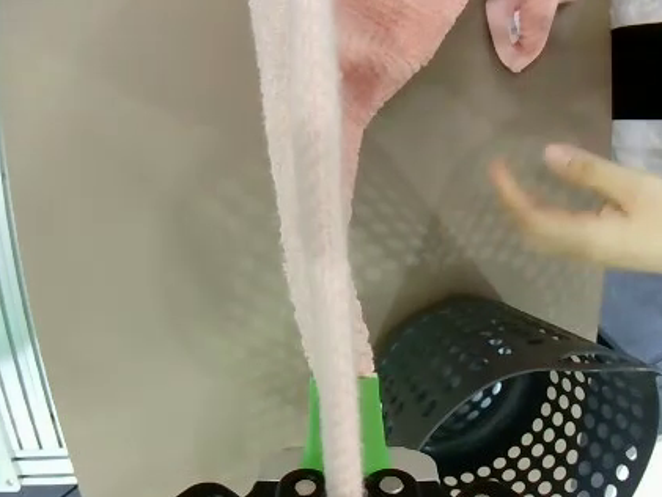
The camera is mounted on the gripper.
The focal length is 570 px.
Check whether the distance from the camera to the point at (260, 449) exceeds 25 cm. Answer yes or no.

yes

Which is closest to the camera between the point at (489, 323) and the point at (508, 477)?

The point at (489, 323) is in front.

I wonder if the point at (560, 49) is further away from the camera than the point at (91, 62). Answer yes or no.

yes

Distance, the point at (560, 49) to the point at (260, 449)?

Around 50.8 cm.

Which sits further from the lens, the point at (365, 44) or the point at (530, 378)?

The point at (530, 378) lies farther out.

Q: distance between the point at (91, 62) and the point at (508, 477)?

They're about 58.0 cm apart.

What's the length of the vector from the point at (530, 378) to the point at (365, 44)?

39.6 cm or so.

